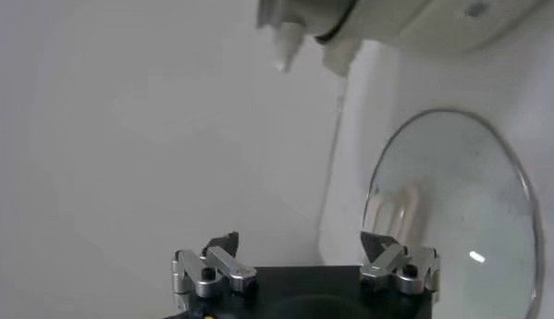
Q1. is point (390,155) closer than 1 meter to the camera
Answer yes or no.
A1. yes

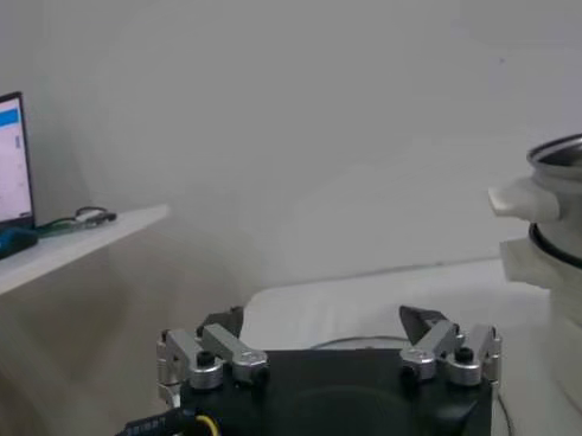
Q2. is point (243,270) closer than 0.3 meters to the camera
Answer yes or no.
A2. no

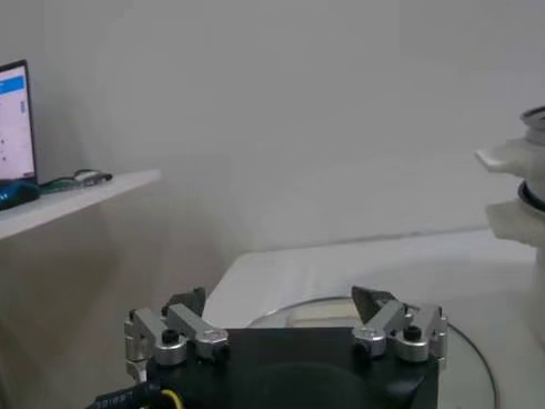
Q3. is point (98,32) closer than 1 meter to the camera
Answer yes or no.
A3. yes

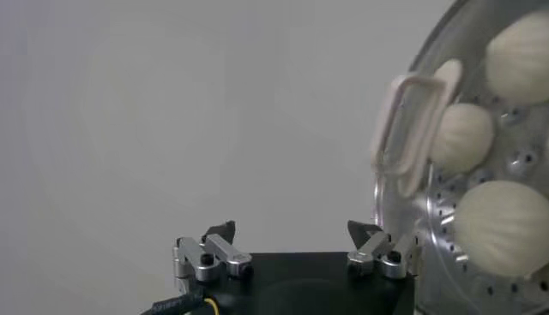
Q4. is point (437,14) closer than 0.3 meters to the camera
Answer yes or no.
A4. no

